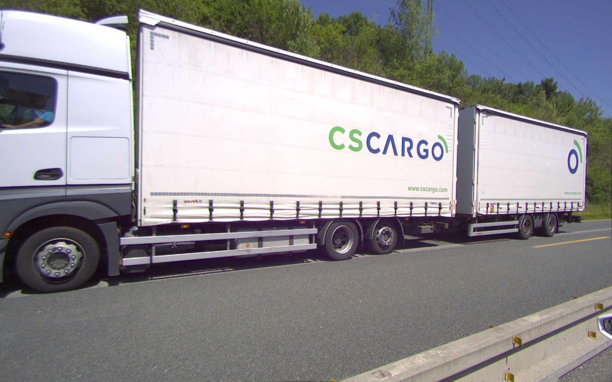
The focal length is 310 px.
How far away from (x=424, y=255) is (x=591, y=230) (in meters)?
10.9

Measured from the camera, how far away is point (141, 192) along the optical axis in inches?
192

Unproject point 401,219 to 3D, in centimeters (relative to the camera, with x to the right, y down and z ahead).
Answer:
(232, 63, 785)

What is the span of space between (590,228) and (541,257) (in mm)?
9576

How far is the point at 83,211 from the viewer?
4.42 m

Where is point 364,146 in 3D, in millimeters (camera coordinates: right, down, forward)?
(1247, -1003, 6982)

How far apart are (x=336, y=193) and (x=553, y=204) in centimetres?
1001

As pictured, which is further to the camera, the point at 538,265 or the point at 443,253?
the point at 443,253

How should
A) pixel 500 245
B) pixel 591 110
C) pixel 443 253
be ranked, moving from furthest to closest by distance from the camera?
pixel 591 110 → pixel 500 245 → pixel 443 253

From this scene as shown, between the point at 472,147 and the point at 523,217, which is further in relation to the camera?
the point at 523,217

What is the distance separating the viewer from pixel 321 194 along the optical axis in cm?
650

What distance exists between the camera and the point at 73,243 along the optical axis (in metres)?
4.36

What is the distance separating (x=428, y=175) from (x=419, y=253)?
197 cm

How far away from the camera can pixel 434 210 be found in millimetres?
8380

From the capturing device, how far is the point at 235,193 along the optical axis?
18.2ft

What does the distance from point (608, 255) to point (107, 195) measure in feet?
35.6

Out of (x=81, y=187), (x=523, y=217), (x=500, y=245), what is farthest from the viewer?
(x=523, y=217)

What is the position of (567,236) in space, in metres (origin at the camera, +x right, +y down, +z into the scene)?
(8.98, 1.46, 10.89)

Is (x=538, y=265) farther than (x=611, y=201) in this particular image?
No

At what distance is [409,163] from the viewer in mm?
7762

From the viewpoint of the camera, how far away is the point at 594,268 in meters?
6.47

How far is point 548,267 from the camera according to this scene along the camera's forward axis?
6.38 meters

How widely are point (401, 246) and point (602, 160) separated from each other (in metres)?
41.9
